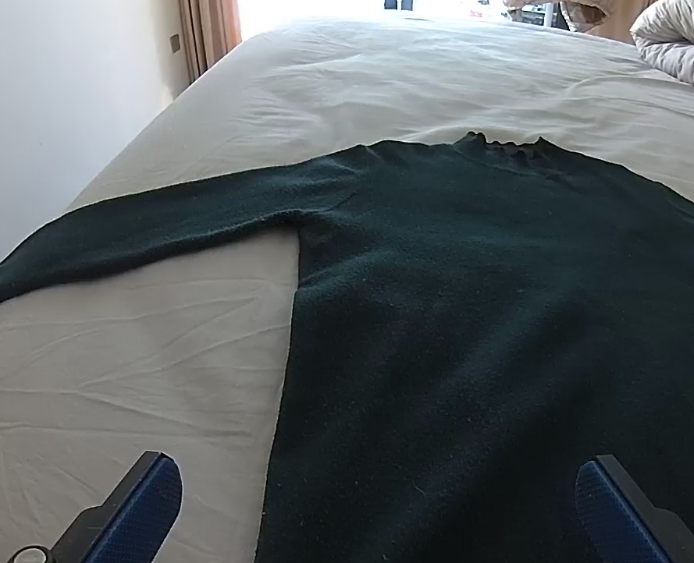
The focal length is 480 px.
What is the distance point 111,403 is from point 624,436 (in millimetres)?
346

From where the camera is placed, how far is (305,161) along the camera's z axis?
545mm

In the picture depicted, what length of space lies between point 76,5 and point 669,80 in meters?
1.834

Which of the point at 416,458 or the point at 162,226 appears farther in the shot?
the point at 162,226

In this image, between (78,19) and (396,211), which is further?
(78,19)

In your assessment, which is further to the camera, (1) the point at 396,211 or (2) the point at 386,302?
(1) the point at 396,211

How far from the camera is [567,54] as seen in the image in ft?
3.551

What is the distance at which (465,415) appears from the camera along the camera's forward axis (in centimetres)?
28.5

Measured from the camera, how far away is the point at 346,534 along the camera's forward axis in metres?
0.230

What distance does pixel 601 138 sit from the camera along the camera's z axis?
0.640 metres

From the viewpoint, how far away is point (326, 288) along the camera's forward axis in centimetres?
36.6

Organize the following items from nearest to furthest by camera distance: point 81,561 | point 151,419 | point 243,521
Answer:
point 81,561 < point 243,521 < point 151,419

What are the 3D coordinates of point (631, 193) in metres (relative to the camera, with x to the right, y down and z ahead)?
(0.336, -0.112, 0.498)

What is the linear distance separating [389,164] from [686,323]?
0.348 metres

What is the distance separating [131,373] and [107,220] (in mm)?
227

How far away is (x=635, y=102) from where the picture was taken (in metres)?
0.813

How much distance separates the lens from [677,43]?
1062 millimetres

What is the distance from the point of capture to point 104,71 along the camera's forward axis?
1.516m

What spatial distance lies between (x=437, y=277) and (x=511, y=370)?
102 millimetres

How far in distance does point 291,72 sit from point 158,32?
146.4 cm

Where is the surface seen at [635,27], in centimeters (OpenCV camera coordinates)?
(91.2, -85.6, 120.5)

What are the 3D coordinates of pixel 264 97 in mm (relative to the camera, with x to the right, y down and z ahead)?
(-135, -298, 730)

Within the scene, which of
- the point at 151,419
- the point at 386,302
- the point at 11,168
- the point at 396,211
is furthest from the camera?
the point at 11,168
